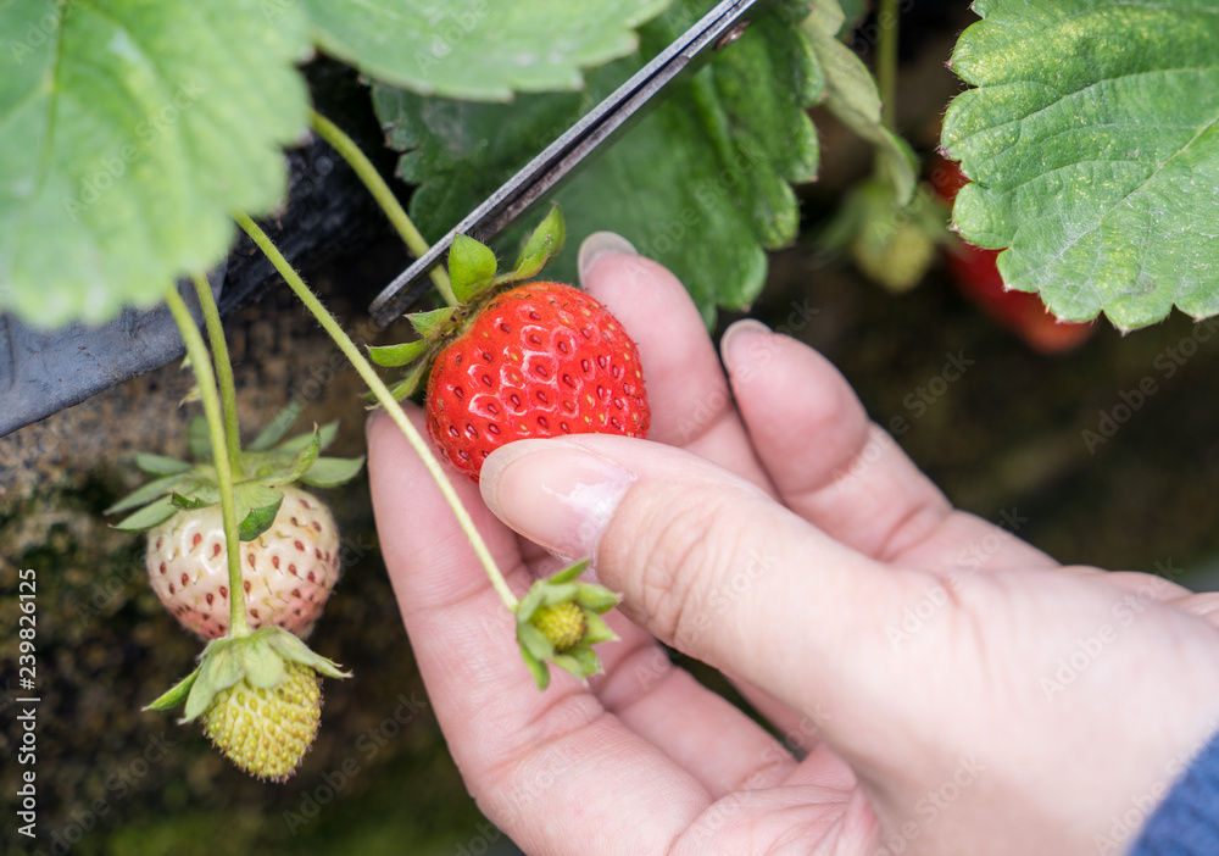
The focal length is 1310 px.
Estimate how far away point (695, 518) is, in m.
0.162
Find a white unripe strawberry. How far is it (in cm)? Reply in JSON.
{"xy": [265, 568], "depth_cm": 18.2}
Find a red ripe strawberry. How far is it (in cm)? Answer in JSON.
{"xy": [534, 374], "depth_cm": 17.2}
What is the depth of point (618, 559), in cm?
16.8
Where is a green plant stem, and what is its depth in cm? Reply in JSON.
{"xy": [385, 403], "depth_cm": 16.0}
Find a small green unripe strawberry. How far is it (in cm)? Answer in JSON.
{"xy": [257, 700], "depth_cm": 16.9}
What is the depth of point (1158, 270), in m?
0.185
